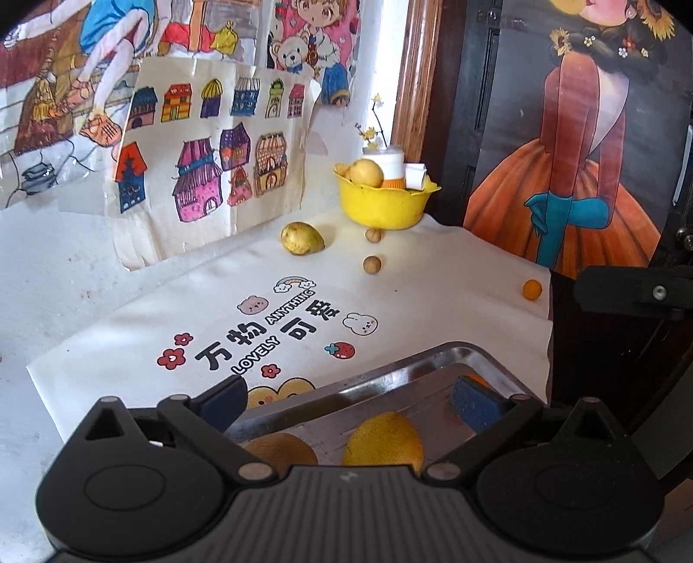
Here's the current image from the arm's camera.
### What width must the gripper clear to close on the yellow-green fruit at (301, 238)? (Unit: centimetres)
6.2

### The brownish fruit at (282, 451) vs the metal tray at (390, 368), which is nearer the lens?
brownish fruit

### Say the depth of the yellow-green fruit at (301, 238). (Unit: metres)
0.476

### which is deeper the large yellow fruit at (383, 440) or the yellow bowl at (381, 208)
yellow bowl

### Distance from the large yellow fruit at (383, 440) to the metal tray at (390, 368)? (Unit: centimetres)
10.6

